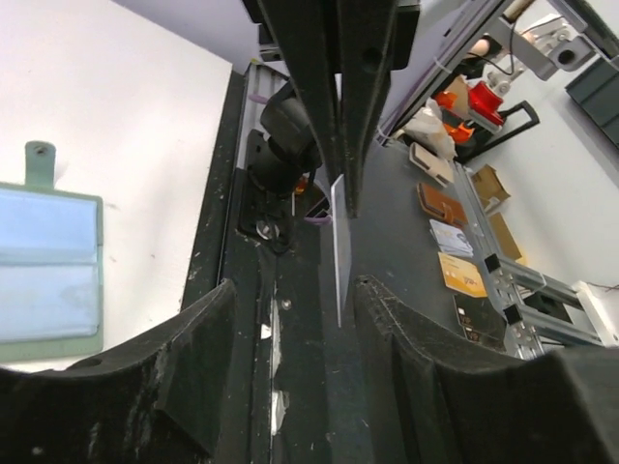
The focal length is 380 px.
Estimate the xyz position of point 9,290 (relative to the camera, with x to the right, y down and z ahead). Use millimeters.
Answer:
(-227, 40, 280)

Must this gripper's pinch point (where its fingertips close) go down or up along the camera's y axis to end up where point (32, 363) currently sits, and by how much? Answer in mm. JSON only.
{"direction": "down", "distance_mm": 73}

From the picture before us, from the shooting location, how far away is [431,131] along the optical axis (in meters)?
0.825

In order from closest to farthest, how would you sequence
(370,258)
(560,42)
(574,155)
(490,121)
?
(370,258), (560,42), (490,121), (574,155)

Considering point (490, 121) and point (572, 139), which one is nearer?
point (490, 121)

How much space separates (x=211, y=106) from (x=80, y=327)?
37.7 cm

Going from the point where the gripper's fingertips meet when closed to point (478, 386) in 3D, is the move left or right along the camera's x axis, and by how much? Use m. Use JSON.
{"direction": "right", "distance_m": 0.025}

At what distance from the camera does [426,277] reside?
1.958ft

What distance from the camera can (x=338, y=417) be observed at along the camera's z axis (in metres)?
0.375

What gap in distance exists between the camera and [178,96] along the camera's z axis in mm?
534

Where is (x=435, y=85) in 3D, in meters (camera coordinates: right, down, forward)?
(0.234, -0.286, 0.712)

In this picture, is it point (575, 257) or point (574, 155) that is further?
point (574, 155)

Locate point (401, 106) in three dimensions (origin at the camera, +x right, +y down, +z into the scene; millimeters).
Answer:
(179, -259, 753)

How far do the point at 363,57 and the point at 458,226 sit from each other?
2.166 ft

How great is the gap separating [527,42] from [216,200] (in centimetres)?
60.3

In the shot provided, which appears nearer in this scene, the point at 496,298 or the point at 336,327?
the point at 336,327

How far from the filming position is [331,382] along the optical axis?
394 millimetres

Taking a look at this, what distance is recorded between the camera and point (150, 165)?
17.07 inches

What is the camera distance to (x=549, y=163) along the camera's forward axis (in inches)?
93.28

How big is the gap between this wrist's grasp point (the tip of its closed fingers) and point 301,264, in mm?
319

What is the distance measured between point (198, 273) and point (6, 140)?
0.723 ft

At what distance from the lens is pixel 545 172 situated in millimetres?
2388

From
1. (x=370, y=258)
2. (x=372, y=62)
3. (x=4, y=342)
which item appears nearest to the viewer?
(x=372, y=62)

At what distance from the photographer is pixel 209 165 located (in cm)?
48.7

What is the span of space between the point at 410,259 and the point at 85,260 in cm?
44.9

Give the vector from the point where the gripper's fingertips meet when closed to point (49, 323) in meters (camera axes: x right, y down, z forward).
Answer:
(-0.192, 0.047, 0.134)

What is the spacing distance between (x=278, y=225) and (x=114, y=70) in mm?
300
